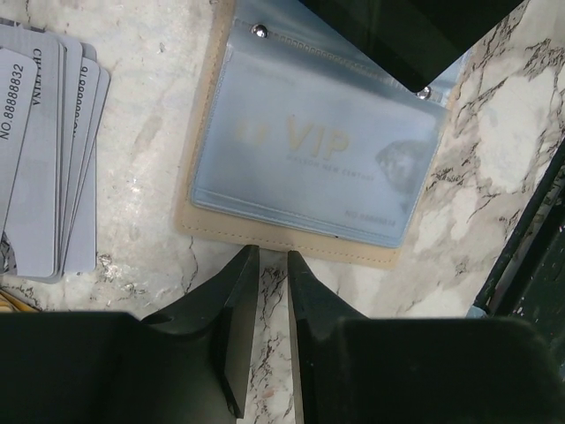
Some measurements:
The true width of the pale grey-blue VIP card seen at (316, 146) is 6.9 cm.
The true length of the pale grey-blue VIP card seen at (316, 146), not its pixel size, is 10.0 cm.
The distance from the camera to the pale grey-blue VIP card seen at (316, 146) is 14.2 cm.
